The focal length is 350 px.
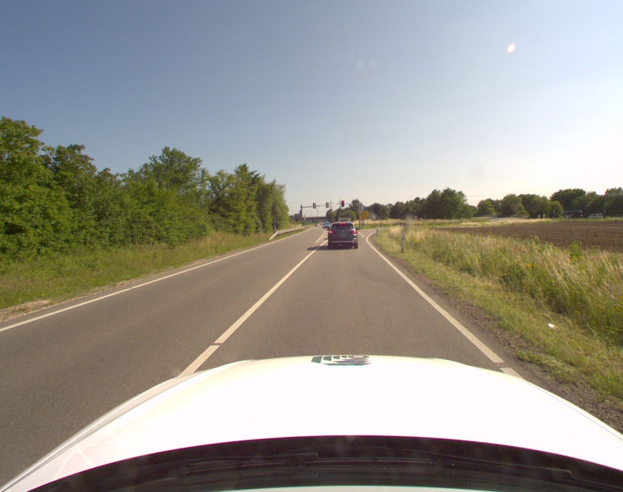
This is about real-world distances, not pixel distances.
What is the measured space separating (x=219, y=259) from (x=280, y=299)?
9065 mm

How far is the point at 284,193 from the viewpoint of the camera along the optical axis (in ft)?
193

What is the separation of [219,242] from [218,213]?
11673mm

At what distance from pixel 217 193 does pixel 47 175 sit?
65.3 feet

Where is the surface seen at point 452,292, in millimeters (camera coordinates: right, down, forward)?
(2999, 964, 7314)

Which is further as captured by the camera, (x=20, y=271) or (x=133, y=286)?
(x=20, y=271)

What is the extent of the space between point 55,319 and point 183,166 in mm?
24714

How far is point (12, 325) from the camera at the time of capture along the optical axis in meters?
5.89

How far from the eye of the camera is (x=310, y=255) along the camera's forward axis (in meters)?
16.8

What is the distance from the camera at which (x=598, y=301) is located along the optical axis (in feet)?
17.9

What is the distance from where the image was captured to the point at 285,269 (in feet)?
39.2

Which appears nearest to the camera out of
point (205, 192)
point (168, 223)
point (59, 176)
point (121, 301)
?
point (121, 301)

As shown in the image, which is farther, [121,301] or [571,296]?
[121,301]

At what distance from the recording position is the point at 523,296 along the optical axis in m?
7.02

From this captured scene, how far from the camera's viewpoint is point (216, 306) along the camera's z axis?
6.85 m

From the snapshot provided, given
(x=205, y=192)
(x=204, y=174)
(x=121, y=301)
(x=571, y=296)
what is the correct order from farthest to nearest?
(x=204, y=174) → (x=205, y=192) → (x=121, y=301) → (x=571, y=296)

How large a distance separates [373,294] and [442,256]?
6897 millimetres

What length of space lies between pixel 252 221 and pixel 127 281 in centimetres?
2484

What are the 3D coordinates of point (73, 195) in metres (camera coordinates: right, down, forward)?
(-8.71, -1.87, 13.51)

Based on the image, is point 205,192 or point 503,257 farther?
point 205,192

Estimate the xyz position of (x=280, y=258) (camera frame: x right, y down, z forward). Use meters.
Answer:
(-1.33, 0.51, 15.75)

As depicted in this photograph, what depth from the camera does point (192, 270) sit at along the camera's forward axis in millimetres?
12286

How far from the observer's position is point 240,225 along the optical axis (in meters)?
33.5
